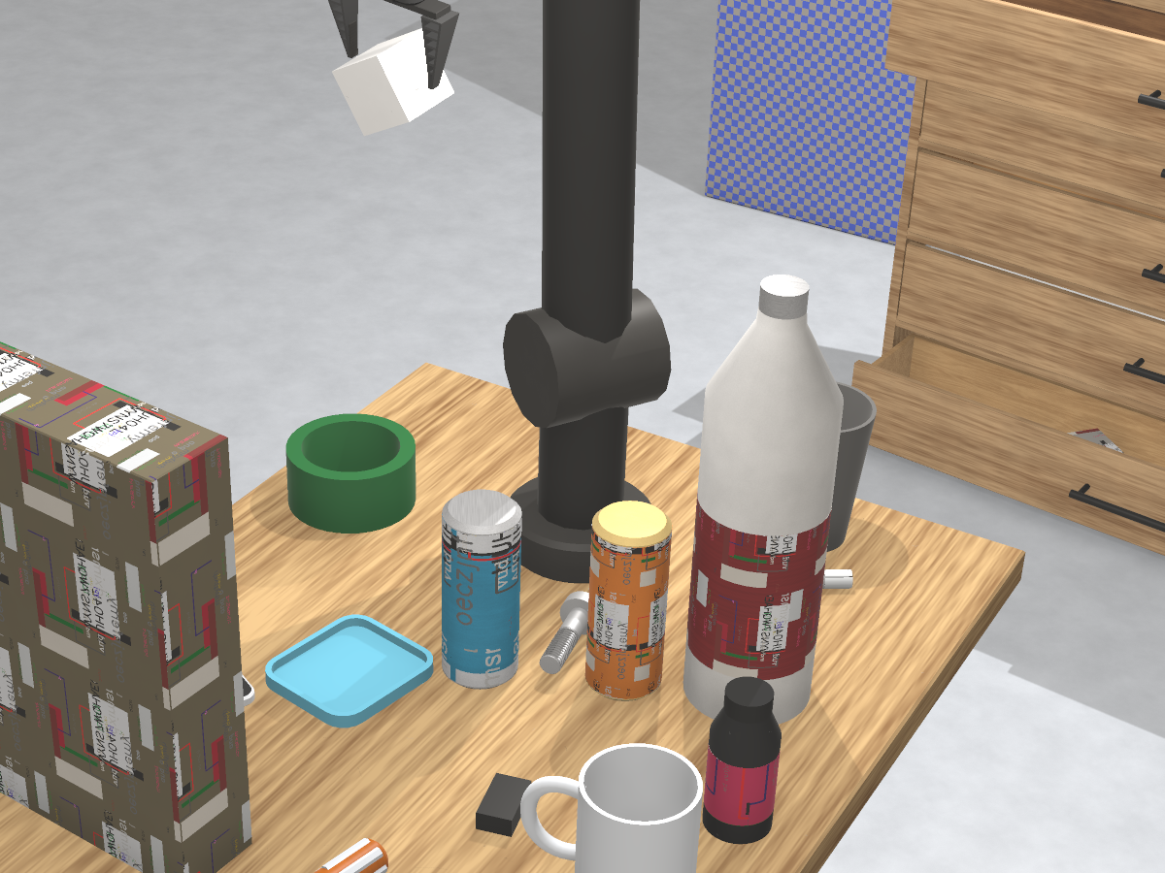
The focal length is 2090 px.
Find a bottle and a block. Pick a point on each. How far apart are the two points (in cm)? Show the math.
Bottle: pixel (763, 508), depth ~ 132.1 cm
Block: pixel (390, 83), depth ~ 166.4 cm
Difference across the image ~ 42.1 cm
Depth difference = 166.4 - 132.1 = 34.3 cm
Total distance = sqrt(difference across the image**2 + depth difference**2) = sqrt(42.1**2 + 34.3**2) = 54.3 cm
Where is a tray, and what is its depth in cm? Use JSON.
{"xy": [349, 670], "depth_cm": 144.4}
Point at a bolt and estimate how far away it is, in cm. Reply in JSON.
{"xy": [567, 631], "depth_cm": 145.9}
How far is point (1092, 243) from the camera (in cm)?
271.5
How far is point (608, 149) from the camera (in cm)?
140.2
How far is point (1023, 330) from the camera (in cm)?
282.9
